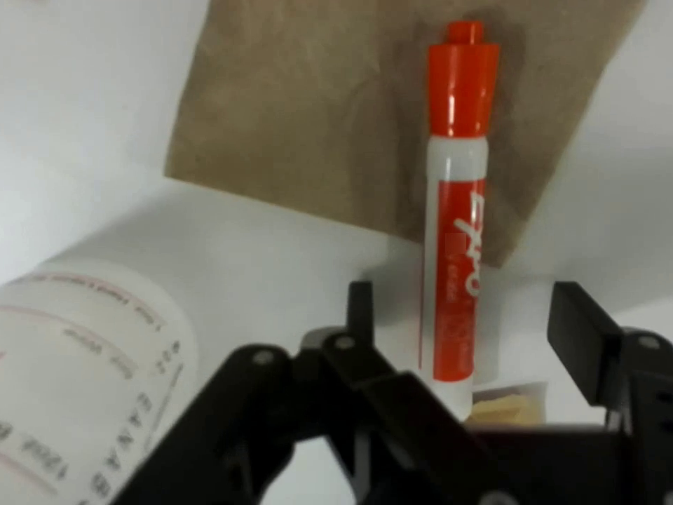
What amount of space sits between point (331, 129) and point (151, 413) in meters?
0.09

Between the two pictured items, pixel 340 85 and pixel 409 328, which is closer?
pixel 340 85

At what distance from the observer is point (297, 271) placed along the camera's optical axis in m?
0.17

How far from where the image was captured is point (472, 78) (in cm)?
12.7

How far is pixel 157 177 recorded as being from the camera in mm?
154

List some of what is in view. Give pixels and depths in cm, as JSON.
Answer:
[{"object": "tan paper napkin", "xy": [308, 119], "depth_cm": 14.2}, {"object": "slim white marker", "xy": [455, 231], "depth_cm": 14.3}]

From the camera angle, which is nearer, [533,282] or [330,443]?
[330,443]

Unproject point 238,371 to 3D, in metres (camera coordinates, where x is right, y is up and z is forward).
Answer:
(-0.021, -0.026, 0.112)

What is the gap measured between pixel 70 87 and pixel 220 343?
8.8 cm

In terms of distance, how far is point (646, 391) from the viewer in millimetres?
94

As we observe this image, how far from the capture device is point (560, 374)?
18.1 cm

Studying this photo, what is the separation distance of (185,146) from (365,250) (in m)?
0.06

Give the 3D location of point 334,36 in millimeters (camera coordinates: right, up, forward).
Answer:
(0, 56, 134)

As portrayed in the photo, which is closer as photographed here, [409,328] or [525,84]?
[525,84]

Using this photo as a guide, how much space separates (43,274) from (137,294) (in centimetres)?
2.6

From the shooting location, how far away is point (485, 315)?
17.2 cm

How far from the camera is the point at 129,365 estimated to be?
5.15 inches

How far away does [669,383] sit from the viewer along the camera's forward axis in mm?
96
